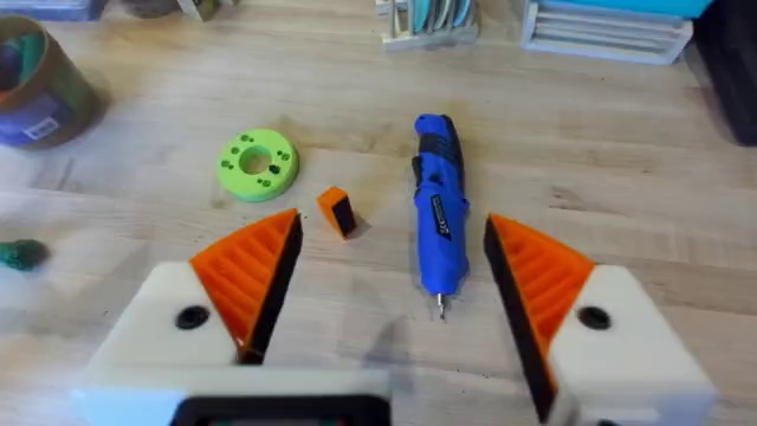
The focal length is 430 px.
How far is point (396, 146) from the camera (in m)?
0.515
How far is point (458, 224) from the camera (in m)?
0.432
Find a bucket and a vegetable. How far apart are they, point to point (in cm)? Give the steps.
Bucket: pixel (38, 72), depth ≈ 46.7 cm
Vegetable: pixel (18, 253), depth ≈ 45.7 cm
Gap in the image plane ≈ 19.6 cm
Depth gap = 46.7 - 45.7 = 1.0 cm
Straight-line distance = √(gap in the image plane² + depth gap²) = √(19.6² + 1.0²) = 19.6 cm
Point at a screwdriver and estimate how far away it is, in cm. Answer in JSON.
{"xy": [440, 215], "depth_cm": 42.8}
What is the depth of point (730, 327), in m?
0.414
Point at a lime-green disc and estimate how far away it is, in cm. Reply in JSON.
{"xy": [257, 165], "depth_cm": 50.8}
